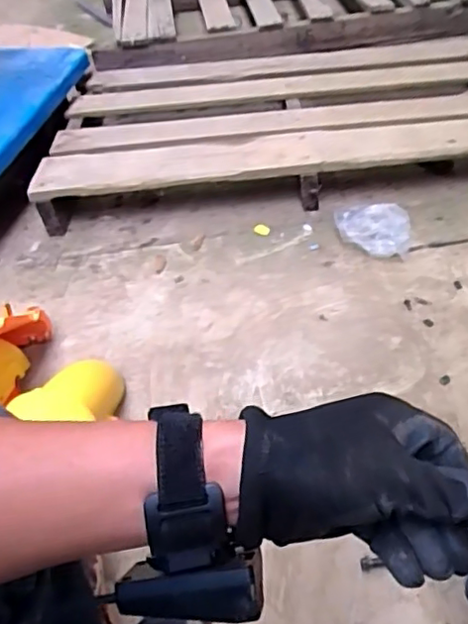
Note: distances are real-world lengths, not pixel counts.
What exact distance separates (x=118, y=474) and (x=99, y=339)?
0.81 metres

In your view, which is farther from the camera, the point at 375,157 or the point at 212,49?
the point at 212,49

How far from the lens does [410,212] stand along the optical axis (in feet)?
3.86

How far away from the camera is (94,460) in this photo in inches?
10.78

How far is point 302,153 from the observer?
115.6 centimetres

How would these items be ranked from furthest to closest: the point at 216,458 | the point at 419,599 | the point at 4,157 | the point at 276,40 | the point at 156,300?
1. the point at 276,40
2. the point at 4,157
3. the point at 156,300
4. the point at 419,599
5. the point at 216,458

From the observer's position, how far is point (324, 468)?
0.887ft

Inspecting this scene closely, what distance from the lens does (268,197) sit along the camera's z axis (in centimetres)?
128.6

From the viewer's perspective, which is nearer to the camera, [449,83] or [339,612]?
[339,612]

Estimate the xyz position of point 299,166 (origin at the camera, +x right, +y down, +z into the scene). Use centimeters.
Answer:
(13.4, -29.3, 113.7)

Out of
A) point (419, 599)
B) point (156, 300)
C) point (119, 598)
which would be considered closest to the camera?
point (119, 598)

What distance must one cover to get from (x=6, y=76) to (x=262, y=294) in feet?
2.99

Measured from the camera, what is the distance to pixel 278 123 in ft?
4.24

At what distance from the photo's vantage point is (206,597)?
0.30m

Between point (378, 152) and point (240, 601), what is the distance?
99.6 centimetres

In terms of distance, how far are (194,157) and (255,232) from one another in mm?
207

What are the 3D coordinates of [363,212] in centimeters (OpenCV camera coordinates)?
(26.1, -20.2, 113.2)

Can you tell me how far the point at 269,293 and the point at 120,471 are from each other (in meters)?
0.80

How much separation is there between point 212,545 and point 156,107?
136.1 cm

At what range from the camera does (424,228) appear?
1144 millimetres

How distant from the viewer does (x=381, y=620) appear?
668 mm

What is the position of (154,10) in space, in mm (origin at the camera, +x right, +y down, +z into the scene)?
(-258, -995, 1890)

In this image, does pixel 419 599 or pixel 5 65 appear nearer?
pixel 419 599
